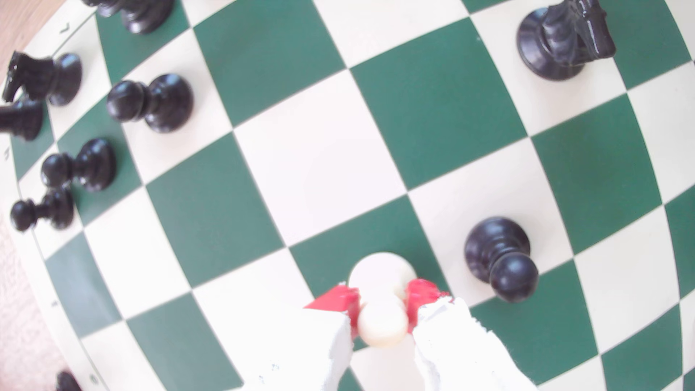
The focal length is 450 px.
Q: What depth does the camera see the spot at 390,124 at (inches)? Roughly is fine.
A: Somewhere near 5 in.
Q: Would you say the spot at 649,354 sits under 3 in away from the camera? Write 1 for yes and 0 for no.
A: 0
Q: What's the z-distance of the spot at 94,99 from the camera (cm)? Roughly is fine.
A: Estimated at 13 cm.
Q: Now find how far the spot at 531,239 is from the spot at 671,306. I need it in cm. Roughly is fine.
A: Straight line: 6 cm.
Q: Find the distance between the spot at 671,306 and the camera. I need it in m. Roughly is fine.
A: Roughly 0.11 m from the viewpoint.
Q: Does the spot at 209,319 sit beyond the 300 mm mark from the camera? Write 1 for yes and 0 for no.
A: 0
